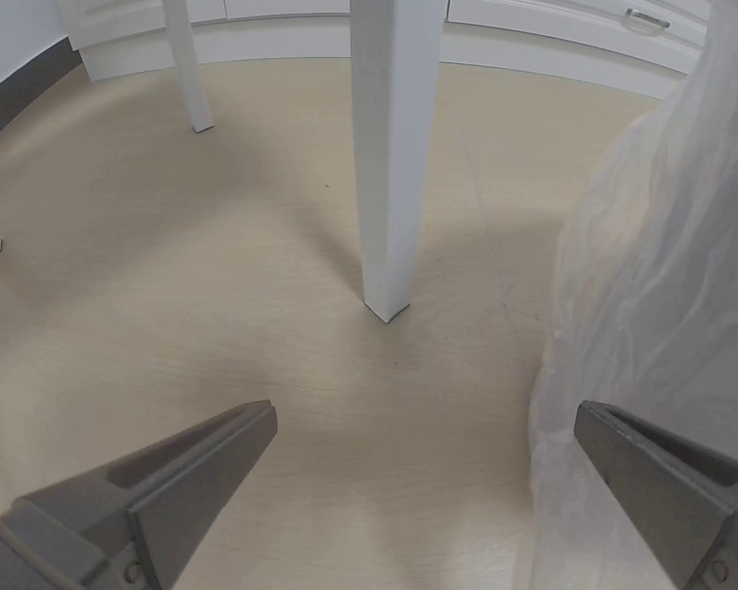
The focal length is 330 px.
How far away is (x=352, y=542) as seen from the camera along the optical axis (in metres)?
0.17

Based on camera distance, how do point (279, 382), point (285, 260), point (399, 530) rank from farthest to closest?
point (285, 260) → point (279, 382) → point (399, 530)

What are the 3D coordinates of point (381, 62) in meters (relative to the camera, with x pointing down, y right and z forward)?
(-0.080, 0.002, 0.098)

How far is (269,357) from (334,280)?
74 mm

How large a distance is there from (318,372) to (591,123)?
1.741ft

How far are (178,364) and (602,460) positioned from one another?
0.792ft

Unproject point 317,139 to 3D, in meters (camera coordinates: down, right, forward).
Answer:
(-0.178, -0.064, 0.362)

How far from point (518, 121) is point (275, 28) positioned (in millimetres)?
468

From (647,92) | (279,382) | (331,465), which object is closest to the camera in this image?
(331,465)

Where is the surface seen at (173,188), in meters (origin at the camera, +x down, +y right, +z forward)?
(-0.104, -0.208, 0.317)

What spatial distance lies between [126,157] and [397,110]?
413mm

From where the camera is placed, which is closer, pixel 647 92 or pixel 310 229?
pixel 310 229

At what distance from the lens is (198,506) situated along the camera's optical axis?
0.07 m

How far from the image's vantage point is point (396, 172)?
137 millimetres

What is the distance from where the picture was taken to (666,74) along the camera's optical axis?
17.34 inches

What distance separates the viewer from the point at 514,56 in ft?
1.63

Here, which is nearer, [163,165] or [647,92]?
[163,165]

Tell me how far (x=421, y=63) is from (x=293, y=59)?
0.57 meters

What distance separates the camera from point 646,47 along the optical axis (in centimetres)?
40.5

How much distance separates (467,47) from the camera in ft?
1.63

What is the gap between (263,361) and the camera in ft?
0.72

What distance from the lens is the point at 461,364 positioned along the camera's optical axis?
0.724ft
